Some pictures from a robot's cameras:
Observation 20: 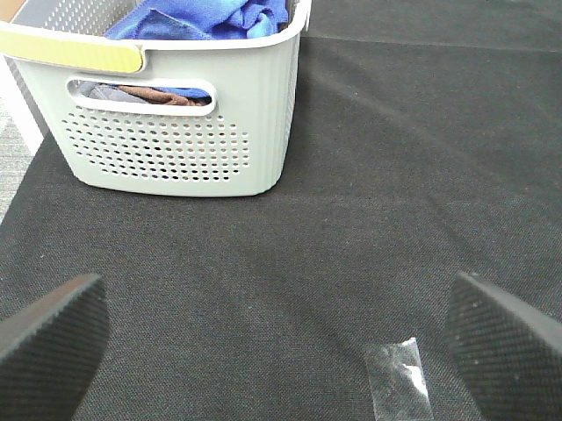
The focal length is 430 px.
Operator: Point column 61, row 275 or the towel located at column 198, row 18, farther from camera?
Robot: The towel located at column 198, row 18 is farther.
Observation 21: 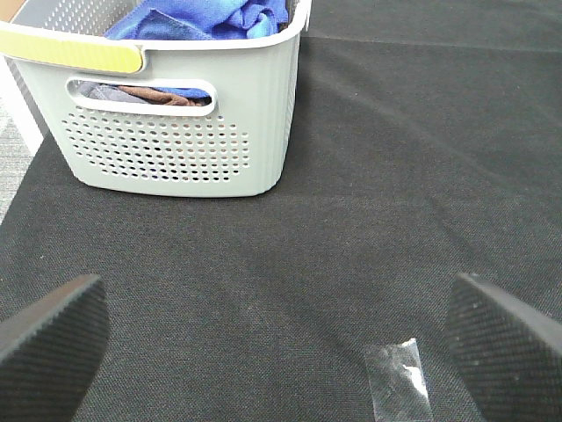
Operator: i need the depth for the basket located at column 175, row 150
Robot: Looks like 401 mm.
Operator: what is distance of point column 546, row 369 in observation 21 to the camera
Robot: It's 83 mm away.
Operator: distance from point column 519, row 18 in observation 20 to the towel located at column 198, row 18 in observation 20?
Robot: roughly 550 mm
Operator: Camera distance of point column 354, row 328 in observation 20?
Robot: The depth is 374 mm.
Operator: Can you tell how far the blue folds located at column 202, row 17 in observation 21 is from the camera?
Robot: Roughly 551 mm from the viewpoint.
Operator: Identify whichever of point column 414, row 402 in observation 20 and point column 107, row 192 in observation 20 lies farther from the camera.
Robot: Point column 107, row 192 in observation 20 lies farther out.
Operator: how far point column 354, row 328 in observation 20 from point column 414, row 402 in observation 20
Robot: Roughly 70 mm in a straight line.
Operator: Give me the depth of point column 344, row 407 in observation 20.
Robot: Looks like 333 mm.
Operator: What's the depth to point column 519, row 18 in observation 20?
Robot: Estimated at 744 mm.
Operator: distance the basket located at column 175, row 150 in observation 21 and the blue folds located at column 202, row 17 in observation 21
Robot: Looks like 236 mm.
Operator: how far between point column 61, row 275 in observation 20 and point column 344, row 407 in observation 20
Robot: Around 273 mm, point to point.
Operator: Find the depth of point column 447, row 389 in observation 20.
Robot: Roughly 343 mm from the viewpoint.
